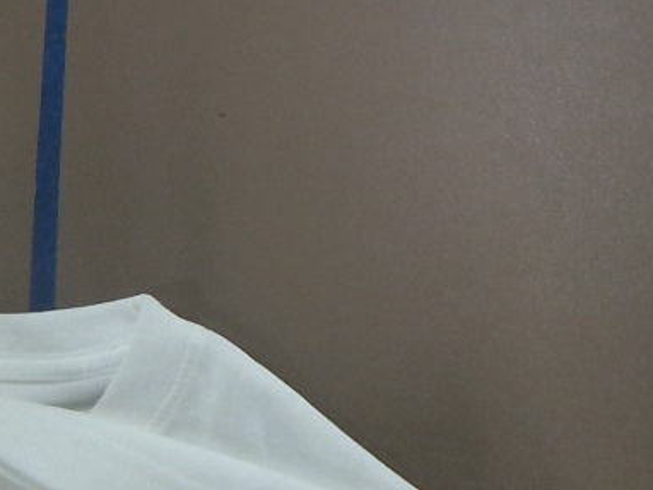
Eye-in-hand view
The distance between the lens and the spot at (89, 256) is 32.8 cm.
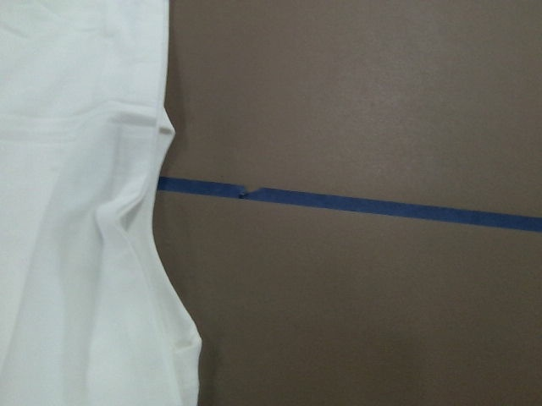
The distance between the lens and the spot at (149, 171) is 27.1 cm.
